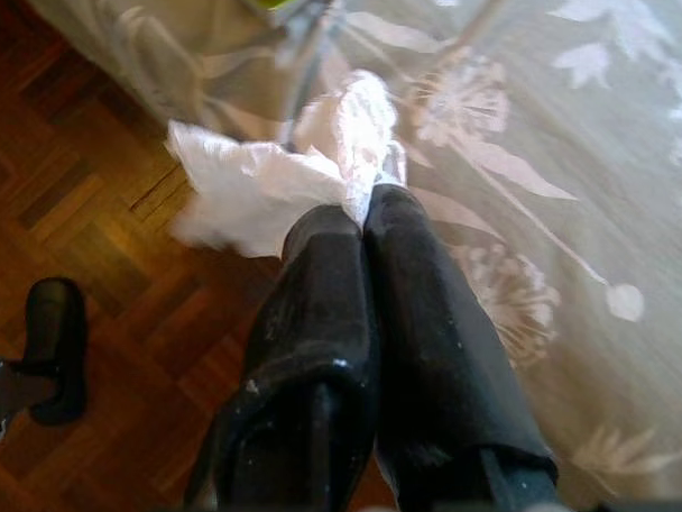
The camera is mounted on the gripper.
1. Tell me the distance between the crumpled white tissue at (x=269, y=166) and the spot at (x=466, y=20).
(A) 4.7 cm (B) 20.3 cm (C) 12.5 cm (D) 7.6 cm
B
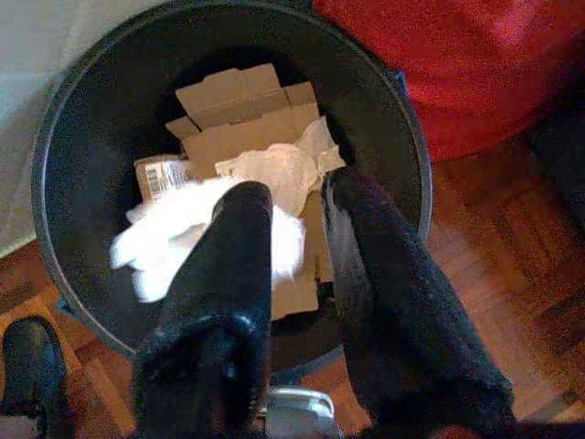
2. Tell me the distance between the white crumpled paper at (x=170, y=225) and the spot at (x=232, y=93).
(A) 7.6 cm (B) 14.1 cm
B
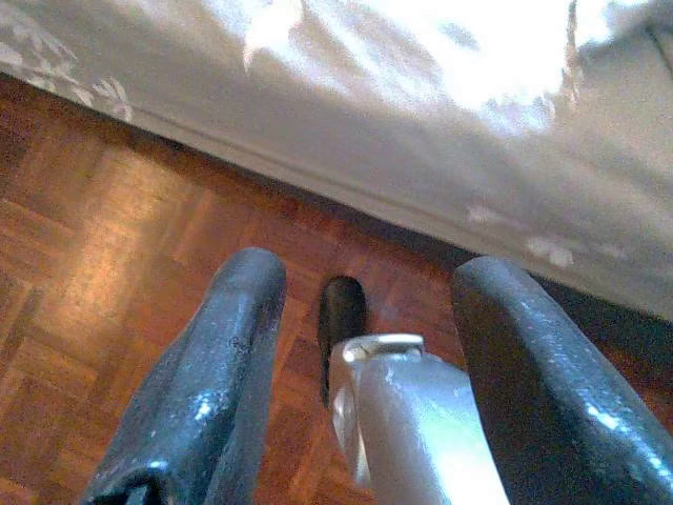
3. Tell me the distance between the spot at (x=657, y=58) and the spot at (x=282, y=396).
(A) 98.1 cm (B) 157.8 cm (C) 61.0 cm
C
